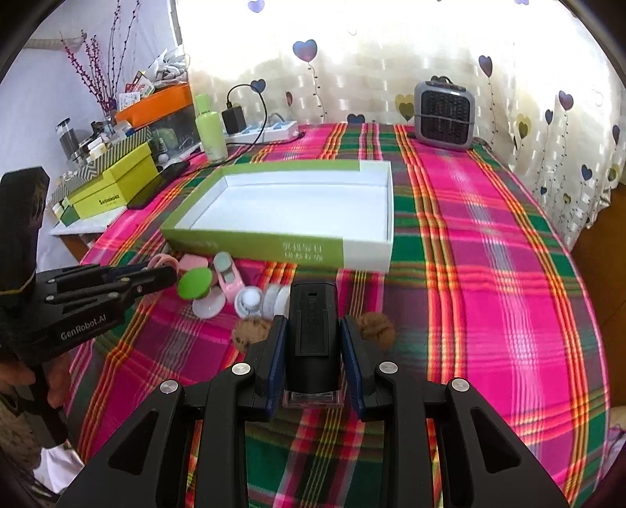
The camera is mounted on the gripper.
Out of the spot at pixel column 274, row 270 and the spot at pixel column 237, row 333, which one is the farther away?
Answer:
The spot at pixel column 274, row 270
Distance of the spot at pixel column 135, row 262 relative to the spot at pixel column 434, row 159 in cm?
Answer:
47.6 cm
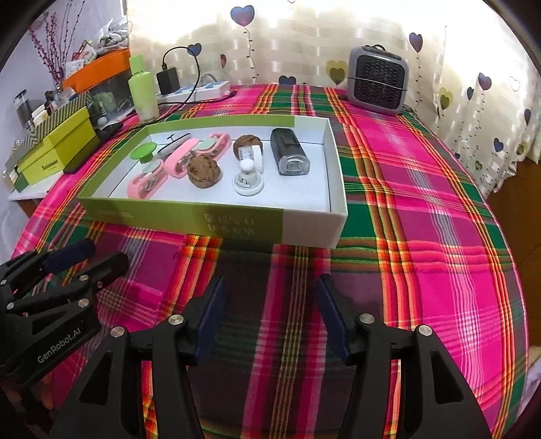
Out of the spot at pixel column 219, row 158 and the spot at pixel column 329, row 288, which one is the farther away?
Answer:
The spot at pixel column 219, row 158
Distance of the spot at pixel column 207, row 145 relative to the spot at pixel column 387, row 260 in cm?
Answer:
19.2 cm
